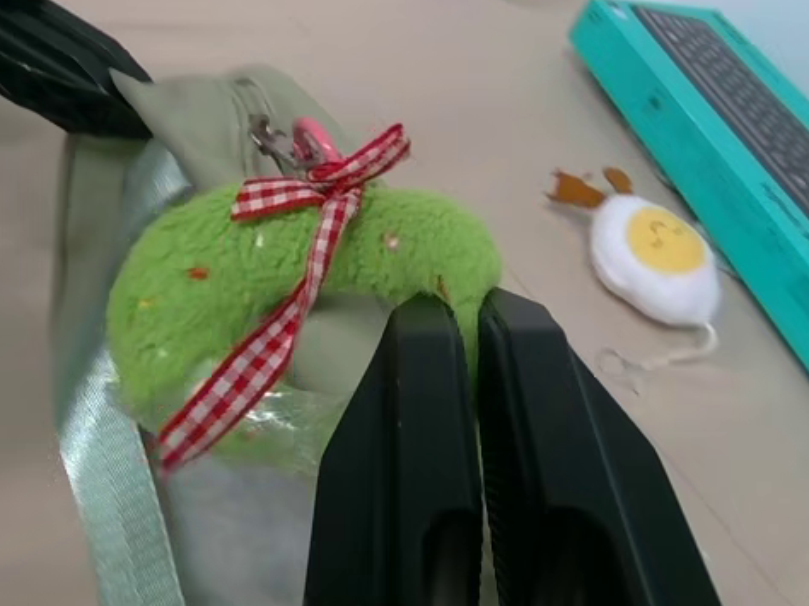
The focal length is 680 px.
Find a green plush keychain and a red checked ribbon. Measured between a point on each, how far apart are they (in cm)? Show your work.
Green plush keychain: pixel (226, 273), depth ≈ 11.4 cm
Red checked ribbon: pixel (331, 188), depth ≈ 11.7 cm
Offset in the image plane ≈ 2.3 cm
Depth offset = 11.7 - 11.4 = 0.3 cm
Straight-line distance = sqrt(offset in the image plane^2 + depth offset^2) = sqrt(2.3^2 + 0.3^2) = 2.3 cm
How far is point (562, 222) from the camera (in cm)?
44.3
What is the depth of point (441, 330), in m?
0.079
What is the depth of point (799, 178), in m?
0.466
